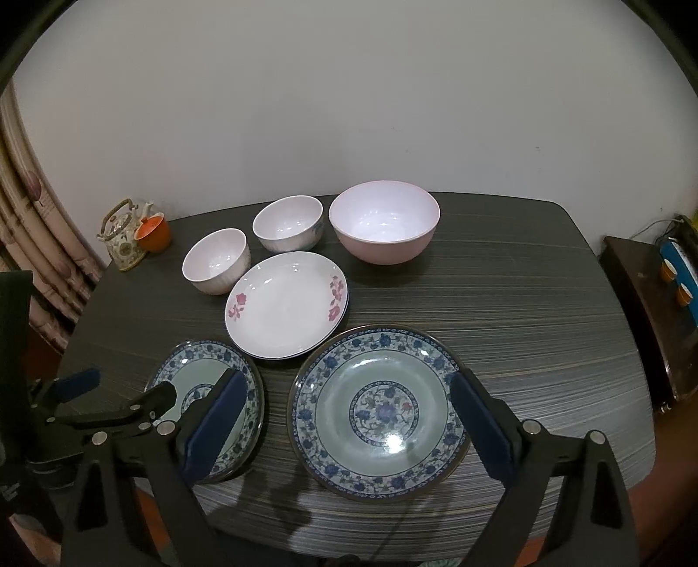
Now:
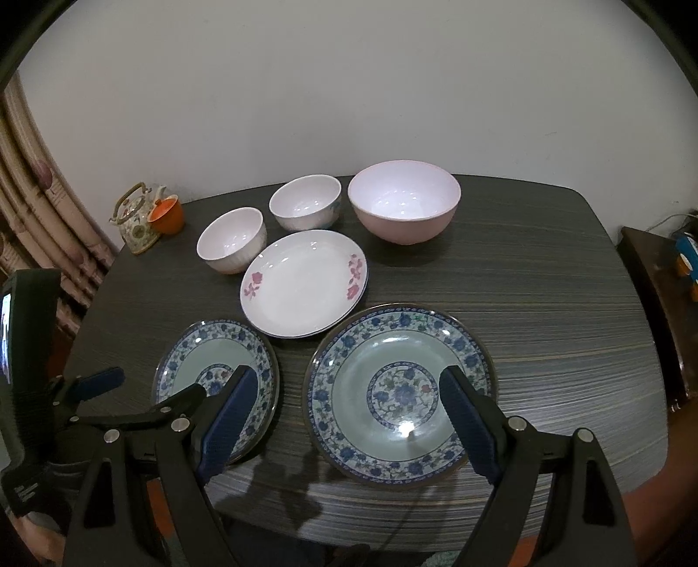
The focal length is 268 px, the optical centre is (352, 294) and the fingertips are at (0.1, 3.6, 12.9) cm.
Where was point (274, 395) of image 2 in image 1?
[260, 414]
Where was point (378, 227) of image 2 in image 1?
[358, 249]
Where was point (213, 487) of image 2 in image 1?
[203, 502]
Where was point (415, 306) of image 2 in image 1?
[395, 327]
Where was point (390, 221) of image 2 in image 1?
[370, 244]
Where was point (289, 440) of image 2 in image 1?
[275, 457]
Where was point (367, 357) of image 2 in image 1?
[349, 377]
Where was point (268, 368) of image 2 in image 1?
[253, 389]
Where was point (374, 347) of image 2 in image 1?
[356, 368]
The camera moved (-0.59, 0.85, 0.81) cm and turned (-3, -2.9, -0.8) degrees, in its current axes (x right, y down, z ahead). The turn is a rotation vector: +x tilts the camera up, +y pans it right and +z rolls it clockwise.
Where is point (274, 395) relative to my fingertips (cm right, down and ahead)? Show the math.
Same point in image 1: (260, 414)
Lens distortion: too large to triangulate
Estimated depth ≈ 25.2 cm
Right of the camera ≈ -7.9 cm
Down from the camera ≈ 10.4 cm
Offset = (right, down, depth) - fingertips = (-7.9, 10.4, 25.2) - (0.1, 3.6, 12.9) = (-8.0, 6.8, 12.3) cm
Between the fingers? no
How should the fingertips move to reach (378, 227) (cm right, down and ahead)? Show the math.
Same point in image 1: (358, 249)
Lens distortion: small
Corrected for the turn = (358, 249) rotated by (3, 2.9, 0.8) degrees = (372, 234)
Parallax in y = 234 - 227 = 7 px, too small to triangulate
Estimated depth ≈ 31.3 cm
Right of the camera ≈ 3.1 cm
Down from the camera ≈ -8.0 cm
Offset = (right, down, depth) - fingertips = (3.1, -8.0, 31.3) - (0.1, 3.6, 12.9) = (3.0, -11.6, 18.4) cm
Between the fingers? no
